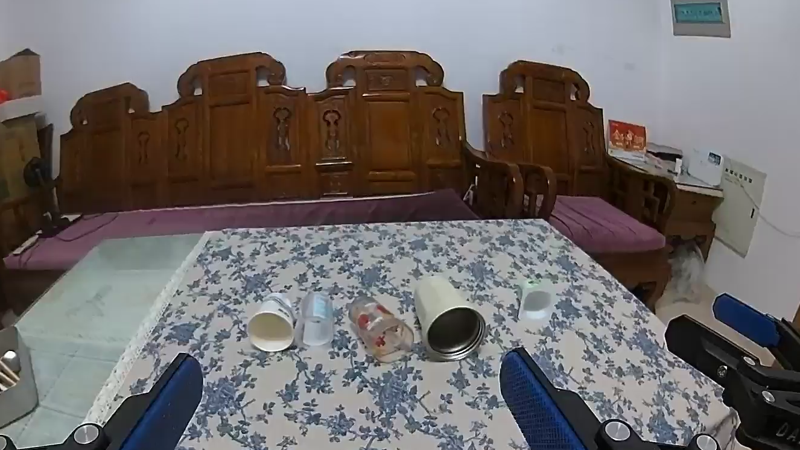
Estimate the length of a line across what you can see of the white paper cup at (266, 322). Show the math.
Physical span ~ 7.0 cm
Edge pixels: (248, 322), (294, 322)
Apparent span = 294 - 248 = 46 px
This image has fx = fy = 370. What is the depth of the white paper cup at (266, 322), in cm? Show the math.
Distance = focal length * physical span / apparent span = 370 * 7.0 / 46 = 56.3 cm
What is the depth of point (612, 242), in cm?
110.2
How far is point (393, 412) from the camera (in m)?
0.434
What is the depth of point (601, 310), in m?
0.590
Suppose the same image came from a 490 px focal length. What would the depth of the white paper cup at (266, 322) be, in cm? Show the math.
Distance = focal length * physical span / apparent span = 490 * 7.0 / 46 = 74.6 cm
